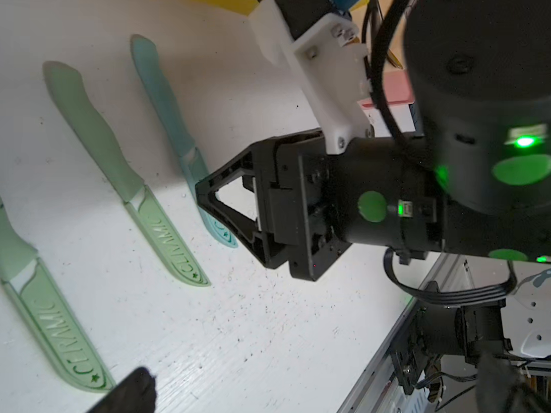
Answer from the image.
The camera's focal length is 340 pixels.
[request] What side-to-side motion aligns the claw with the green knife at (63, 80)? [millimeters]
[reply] Left by 164 millimeters.
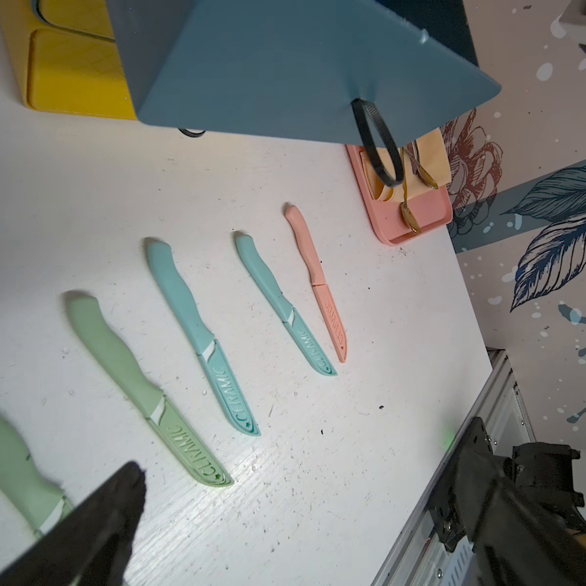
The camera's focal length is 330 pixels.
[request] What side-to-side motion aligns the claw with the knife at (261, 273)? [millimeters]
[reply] Left by 39 millimeters.
